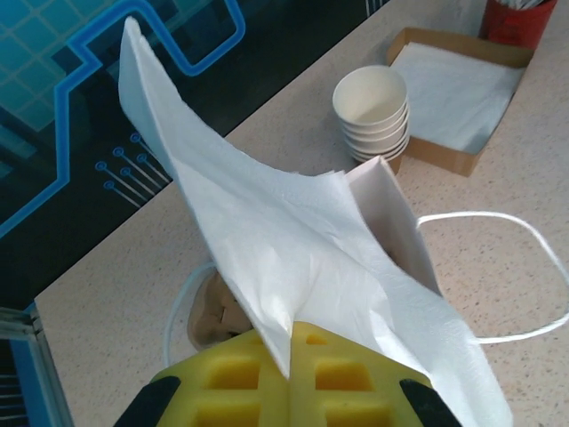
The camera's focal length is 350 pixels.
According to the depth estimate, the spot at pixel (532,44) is 0.527 meters from the camera.
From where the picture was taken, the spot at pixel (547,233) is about 0.453 meters away.
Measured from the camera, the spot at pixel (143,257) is 0.622 meters away.
